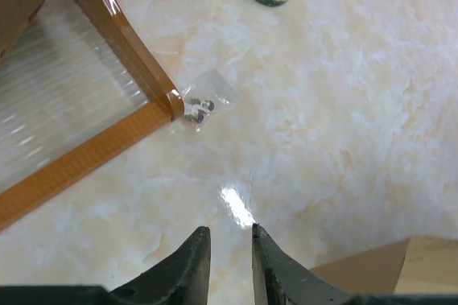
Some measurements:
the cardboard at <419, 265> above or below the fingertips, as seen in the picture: below
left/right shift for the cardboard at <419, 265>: right by 11 cm
